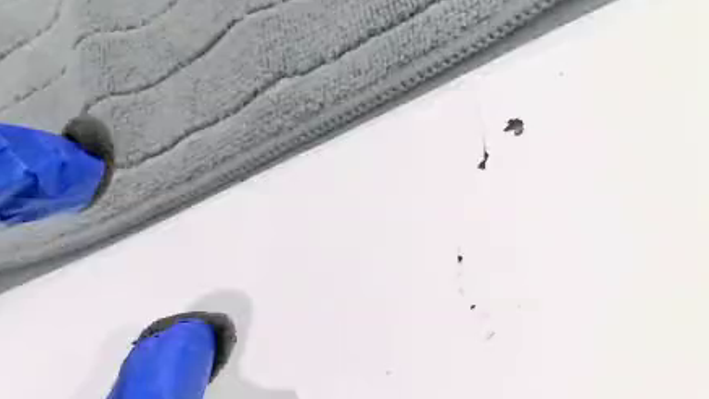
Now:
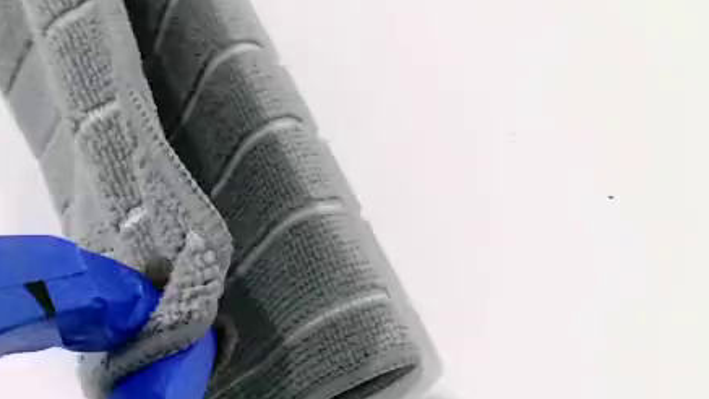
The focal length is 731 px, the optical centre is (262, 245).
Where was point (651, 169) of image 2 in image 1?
[280, 168]
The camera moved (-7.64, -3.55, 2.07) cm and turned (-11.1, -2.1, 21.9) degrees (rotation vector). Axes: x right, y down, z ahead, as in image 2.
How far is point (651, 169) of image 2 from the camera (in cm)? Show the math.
Same point in image 1: (280, 168)
Lens distortion: small
Corrected for the turn = (280, 168) rotated by (11.1, 2.1, -21.9) degrees = (249, 17)
Shift in x = 249 - 651 = -402 px
Pixels from centre = 249 - 262 = -13 px
Depth = (focal length · move right - pixels from centre · move ahead) / shift = (731 · (-7.64) - (-13) · 2.07) / (-402) = (-5584.84 - (-26.91)) / (-402) = -5557.93 / (-402) = 13.8 cm
